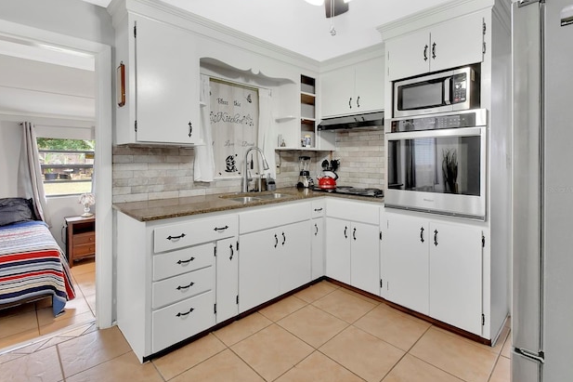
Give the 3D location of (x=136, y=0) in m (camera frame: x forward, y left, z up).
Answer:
(2.05, 1.03, 1.31)

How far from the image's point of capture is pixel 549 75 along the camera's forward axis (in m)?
0.84

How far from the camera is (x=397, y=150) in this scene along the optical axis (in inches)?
98.8

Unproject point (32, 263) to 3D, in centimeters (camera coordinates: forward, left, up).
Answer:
(266, 226, -65)

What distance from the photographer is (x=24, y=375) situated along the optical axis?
183cm

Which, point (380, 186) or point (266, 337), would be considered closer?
point (266, 337)

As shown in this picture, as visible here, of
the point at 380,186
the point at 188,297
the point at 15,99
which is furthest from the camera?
the point at 15,99

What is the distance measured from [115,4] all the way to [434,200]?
108 inches

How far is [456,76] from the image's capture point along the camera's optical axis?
7.09 ft

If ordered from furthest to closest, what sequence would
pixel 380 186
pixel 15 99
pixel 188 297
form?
1. pixel 15 99
2. pixel 380 186
3. pixel 188 297

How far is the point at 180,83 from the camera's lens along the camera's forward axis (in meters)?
2.30

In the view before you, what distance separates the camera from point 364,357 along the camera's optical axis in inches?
79.2

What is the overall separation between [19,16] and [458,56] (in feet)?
9.72

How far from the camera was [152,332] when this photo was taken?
6.32ft

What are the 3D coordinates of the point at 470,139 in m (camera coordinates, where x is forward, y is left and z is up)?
(2.11, -1.28, 0.36)

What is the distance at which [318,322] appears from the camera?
2430 mm

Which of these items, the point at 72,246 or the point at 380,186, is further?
the point at 72,246

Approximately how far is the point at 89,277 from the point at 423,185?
12.7ft

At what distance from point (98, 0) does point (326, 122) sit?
2313 millimetres

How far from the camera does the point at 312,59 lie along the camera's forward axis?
3.40m

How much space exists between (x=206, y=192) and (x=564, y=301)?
262 centimetres

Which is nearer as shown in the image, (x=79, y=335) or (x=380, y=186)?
(x=79, y=335)

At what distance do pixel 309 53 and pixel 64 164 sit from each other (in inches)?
185
